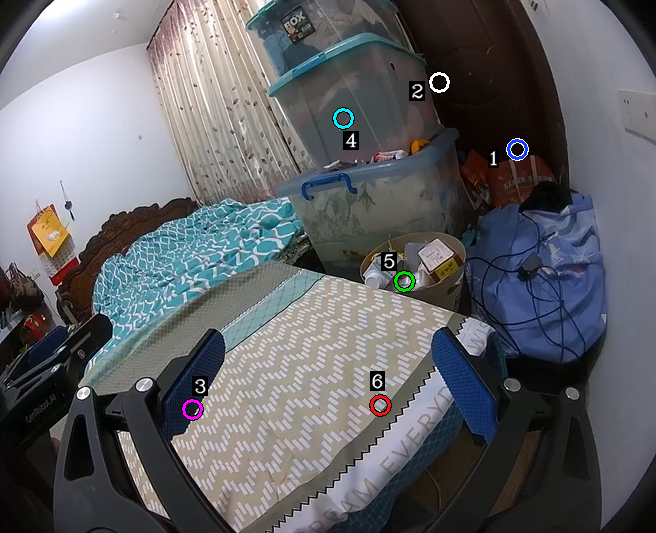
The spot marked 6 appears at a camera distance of 0.228 meters.
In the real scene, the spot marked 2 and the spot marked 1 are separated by 0.520 meters, point to point.
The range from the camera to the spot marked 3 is 0.074 meters.
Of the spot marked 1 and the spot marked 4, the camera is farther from the spot marked 1.
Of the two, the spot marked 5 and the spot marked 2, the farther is the spot marked 2.
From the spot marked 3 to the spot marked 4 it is 0.640 meters.
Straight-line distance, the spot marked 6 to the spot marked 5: 0.239 meters.
